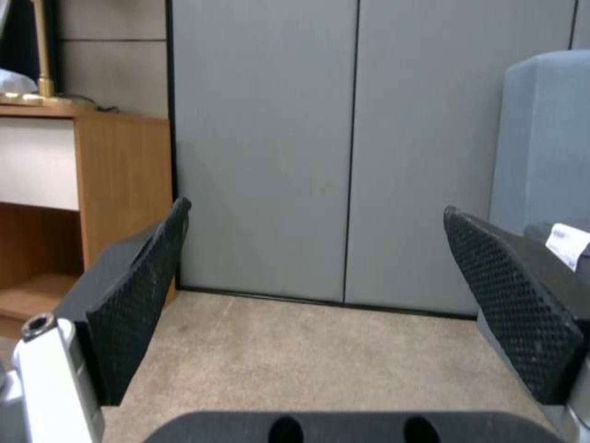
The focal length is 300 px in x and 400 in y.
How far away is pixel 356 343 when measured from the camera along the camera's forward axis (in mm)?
799

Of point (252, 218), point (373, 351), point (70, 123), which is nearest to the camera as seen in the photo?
point (70, 123)

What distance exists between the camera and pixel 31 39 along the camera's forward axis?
0.916 metres

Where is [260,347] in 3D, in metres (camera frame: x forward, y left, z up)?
(0.761, 0.085, -0.240)

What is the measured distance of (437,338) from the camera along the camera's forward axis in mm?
840

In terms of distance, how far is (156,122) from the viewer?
838 mm

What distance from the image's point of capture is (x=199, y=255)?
1009mm

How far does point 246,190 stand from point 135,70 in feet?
1.442

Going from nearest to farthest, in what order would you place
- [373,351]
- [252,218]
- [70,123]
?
[70,123] < [373,351] < [252,218]

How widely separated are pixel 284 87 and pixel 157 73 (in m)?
0.398

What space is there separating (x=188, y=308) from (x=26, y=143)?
500mm

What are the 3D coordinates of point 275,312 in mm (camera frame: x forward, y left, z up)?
(924, 60, -208)

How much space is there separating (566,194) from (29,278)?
140.6 cm

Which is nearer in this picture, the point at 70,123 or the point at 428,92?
the point at 70,123

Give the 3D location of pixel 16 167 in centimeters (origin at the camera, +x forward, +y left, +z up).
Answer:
(64.7, 60.4, 9.0)

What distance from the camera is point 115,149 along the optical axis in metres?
0.705

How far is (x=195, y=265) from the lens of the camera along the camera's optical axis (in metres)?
1.017

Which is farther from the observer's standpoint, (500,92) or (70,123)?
(500,92)

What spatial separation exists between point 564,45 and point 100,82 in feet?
4.400

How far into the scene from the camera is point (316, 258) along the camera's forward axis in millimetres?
962

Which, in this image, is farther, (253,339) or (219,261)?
(219,261)

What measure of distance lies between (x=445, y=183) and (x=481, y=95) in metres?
0.202

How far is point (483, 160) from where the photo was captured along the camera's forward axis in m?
0.848
